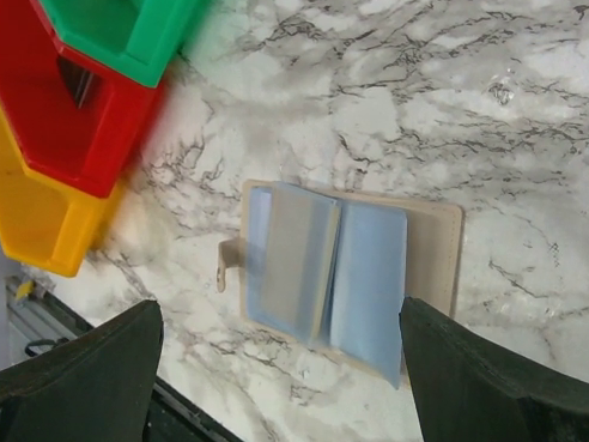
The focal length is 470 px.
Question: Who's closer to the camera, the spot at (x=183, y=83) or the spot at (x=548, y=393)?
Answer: spot at (x=548, y=393)

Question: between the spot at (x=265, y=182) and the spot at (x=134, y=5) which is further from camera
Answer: spot at (x=134, y=5)

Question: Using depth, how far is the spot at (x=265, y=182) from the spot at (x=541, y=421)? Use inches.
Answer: 10.8

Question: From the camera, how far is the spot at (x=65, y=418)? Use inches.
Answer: 3.3

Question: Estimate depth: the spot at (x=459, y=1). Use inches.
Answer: 9.0

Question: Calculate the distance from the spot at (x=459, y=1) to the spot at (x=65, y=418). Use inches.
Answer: 9.2

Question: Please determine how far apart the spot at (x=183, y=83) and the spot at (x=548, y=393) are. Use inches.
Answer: 14.0

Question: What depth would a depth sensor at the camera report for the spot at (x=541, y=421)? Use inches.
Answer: 2.4

